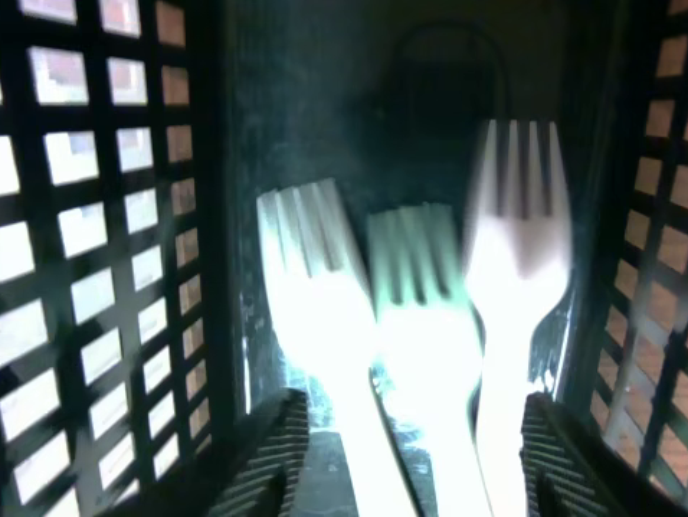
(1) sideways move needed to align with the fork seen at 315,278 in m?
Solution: left by 0.022
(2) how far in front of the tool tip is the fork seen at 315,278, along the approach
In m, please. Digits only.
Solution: 0.025
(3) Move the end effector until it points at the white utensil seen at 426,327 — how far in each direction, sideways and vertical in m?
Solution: right by 0.003, up by 0.011
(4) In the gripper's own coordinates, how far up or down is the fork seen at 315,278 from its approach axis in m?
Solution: up by 0.021
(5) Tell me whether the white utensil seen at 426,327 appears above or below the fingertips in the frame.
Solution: above
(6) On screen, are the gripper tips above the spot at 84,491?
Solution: yes
